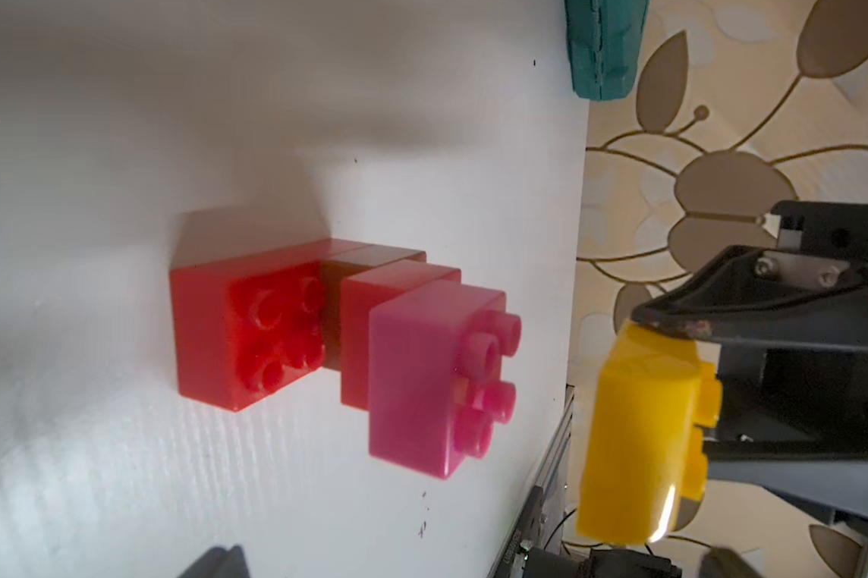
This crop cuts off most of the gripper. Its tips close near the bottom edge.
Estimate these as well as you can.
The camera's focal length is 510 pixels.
Prompt: Tell me the up/down offset of the pink square brick located at 441,333 relative to the end effector's line of sight in the wrist image. (in millimetres) Positive means up.
Response: +35

Prompt: The pink square brick located at 441,333, left or right of the fingertips, and how much, in millimetres? Count left as positive.
Response: +6

Prompt: How far ahead, along the approach direction, is the pink square brick located at 441,333 from the gripper fingers, in millimetres?
Response: 24

